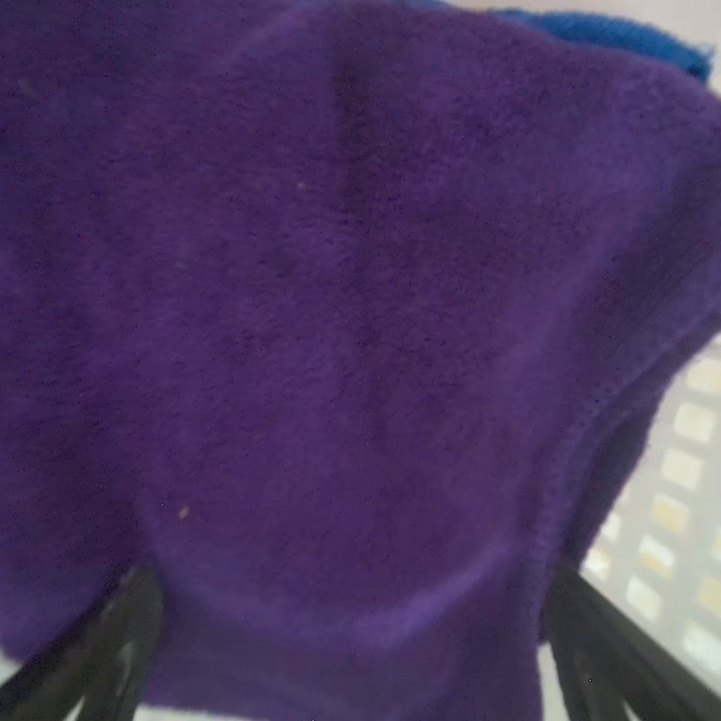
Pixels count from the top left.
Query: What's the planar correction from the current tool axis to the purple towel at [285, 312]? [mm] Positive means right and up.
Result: (-11, 61)
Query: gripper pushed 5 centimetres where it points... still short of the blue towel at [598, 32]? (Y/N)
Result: N.
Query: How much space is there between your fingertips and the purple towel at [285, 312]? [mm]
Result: 63
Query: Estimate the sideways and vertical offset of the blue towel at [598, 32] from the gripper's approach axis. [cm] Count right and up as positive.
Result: (4.6, 10.4)
